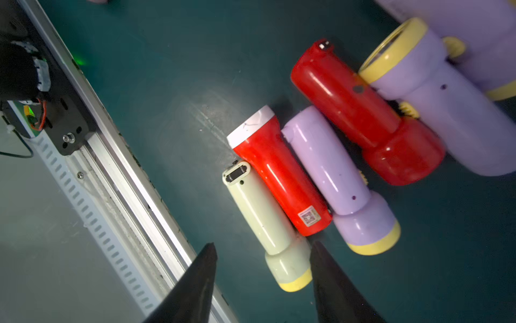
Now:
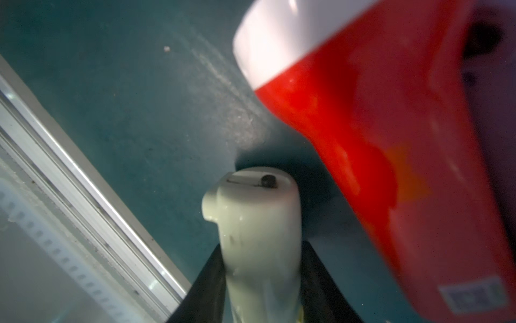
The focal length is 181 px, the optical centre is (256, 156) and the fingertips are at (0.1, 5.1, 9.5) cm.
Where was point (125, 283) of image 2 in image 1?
[155, 268]
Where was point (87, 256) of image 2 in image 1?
[132, 249]
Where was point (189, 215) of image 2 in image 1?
[203, 209]
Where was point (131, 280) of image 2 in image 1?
[159, 266]
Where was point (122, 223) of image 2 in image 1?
[161, 218]
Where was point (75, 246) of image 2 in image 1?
[126, 241]
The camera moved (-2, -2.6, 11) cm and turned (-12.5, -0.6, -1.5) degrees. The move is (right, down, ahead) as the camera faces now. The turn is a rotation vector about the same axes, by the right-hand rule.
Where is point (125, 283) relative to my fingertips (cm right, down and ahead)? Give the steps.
Match in image 1: (155, 268)
Lens distortion: small
Corrected for the turn = (155, 268) rotated by (12.5, 0.6, 1.5) degrees = (165, 216)
Disparity in y = 216 − 283 = -67 px
Pixels from centre = 216 − 156 = 60 px
Depth = (focal length × move down − pixels from centre × move ahead) ÷ disparity = (181 × (-2.6) − 60 × 11) ÷ (-67) = (-470.6 − 660) ÷ (-67) = -1130.6 ÷ (-67) = 16.9 cm
Right of the camera ≈ -12.2 cm
Down from the camera ≈ 11.0 cm
Offset = (right, down, depth) − fingertips = (-12.2, 11.0, 16.9) − (0.1, 5.1, 9.5) = (-12.3, 5.9, 7.4) cm
Between the fingers? no
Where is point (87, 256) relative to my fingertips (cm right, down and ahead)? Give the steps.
Match in image 1: (132, 249)
Lens distortion: small
Corrected for the turn = (132, 249) rotated by (12.5, 0.6, 1.5) degrees = (143, 200)
Disparity in x = 143 − 87 = 56 px
Pixels from centre = 143 − 256 = -113 px
Depth = (focal length × move right − pixels from centre × move ahead) ÷ disparity = (181 × (-2) − (-113) × 11) ÷ 56 = (-362 − (-1243)) ÷ 56 = 881 ÷ 56 = 15.7 cm
Right of the camera ≈ -14.7 cm
Down from the camera ≈ 8.1 cm
Offset = (right, down, depth) − fingertips = (-14.7, 8.1, 15.7) − (0.1, 5.1, 9.5) = (-14.8, 3.0, 6.2) cm
Between the fingers? no
